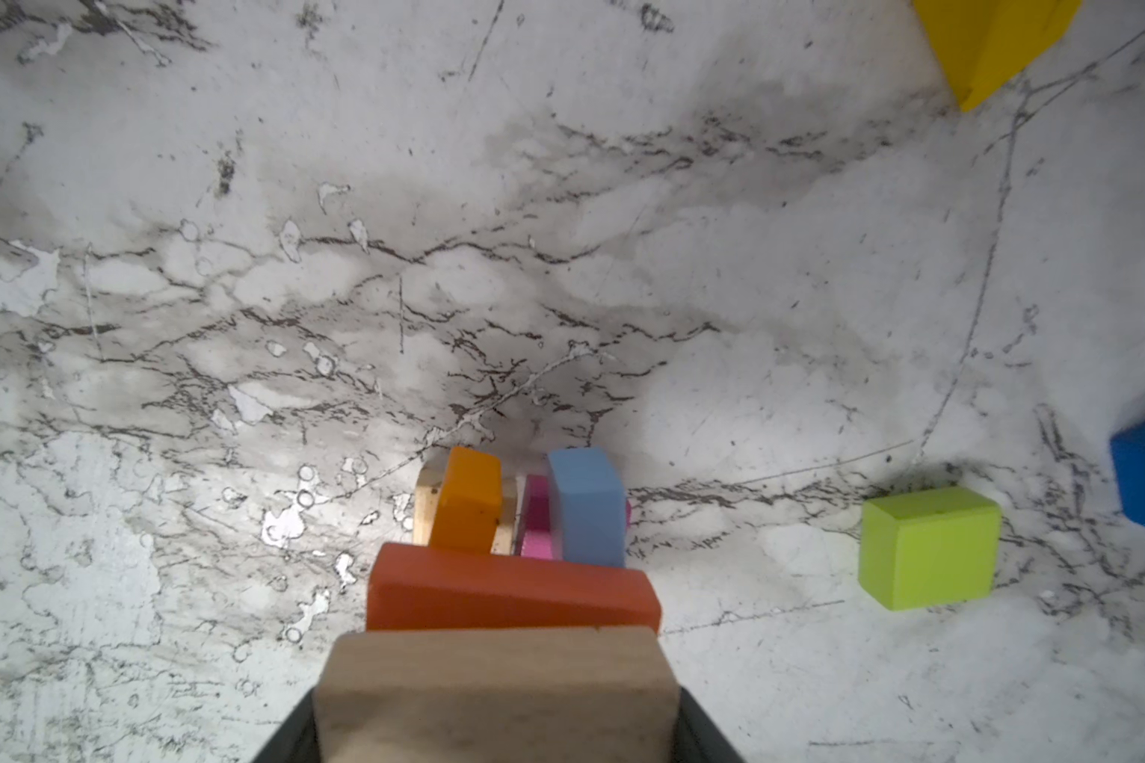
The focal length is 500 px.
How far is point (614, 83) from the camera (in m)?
0.128
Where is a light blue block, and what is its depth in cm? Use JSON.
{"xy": [584, 483], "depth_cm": 11.6}
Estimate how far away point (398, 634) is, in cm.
9.3
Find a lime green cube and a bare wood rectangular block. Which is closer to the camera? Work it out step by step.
Lime green cube: pixel (928, 533), depth: about 14.7 cm
Bare wood rectangular block: pixel (480, 730), depth: about 8.3 cm
Comparison: 8.3 < 14.7
Closer: bare wood rectangular block
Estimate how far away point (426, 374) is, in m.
0.147
